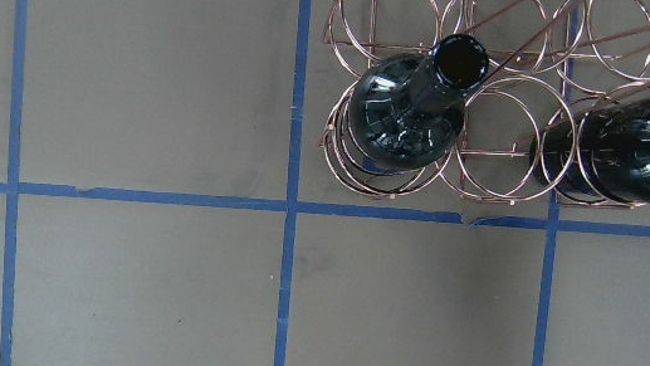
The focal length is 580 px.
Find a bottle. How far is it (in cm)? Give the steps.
Pixel: (406, 103)
Endpoints: (405, 55), (442, 156)
Size in the image = sqrt((442 - 405)^2 + (156 - 55)^2) = 108 px
Real size: about 6.5 cm
Depth = focal length * real size / size in the image = 580 * 6.5 / 108 = 34.9 cm
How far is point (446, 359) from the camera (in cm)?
53.5
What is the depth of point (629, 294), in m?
0.536
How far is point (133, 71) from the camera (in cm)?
50.4
